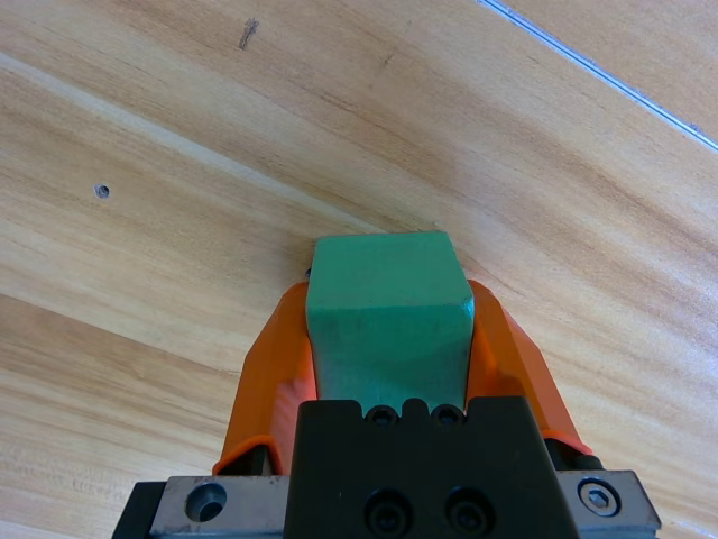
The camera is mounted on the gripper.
is the camera less than 150 millimeters away from the surface at column 369, row 508
(yes/no) Answer: yes
Range to the surface at column 410, row 87? Answer in a sentence. Answer: The surface at column 410, row 87 sits about 117 millimeters away.
Please tell me the depth of the surface at column 533, row 18 as seen from the camera. Tell me briefly. Answer: 109 millimeters from the camera.
Find the real distance, not the image one, between the surface at column 152, row 44 and the surface at column 533, row 18. Tell me briefly. Answer: About 97 millimeters, straight-line.
Find the distance between the surface at column 128, row 383 and the camera. Answer in a sentence. Answer: The depth is 169 millimeters.
How far is the surface at column 34, row 292 from me, looking through this camera? Tell me briefly. Answer: Somewhere near 148 millimeters.
